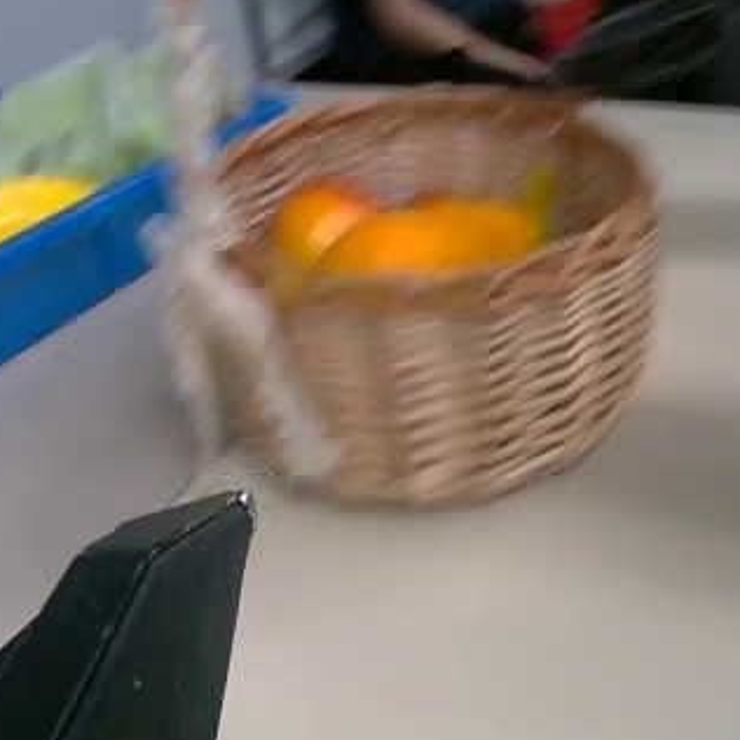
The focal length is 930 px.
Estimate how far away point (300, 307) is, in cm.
32.9
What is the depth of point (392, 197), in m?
0.481
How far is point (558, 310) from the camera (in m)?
0.335
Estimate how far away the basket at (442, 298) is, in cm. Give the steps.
Actual size ≈ 18.6 cm
Endpoints: (174, 298), (652, 298)
Size in the image = 652 - 174 = 478 px
Depth = focal length · actual size / size in the image = 930 · 18.6 / 478 = 36.2 cm
